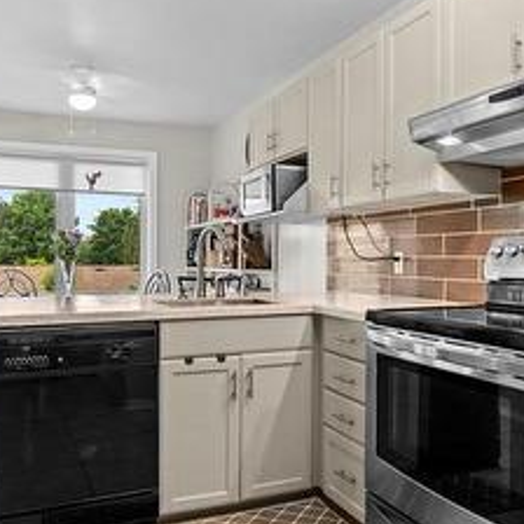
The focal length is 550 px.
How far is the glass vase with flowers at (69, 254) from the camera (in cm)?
264.5
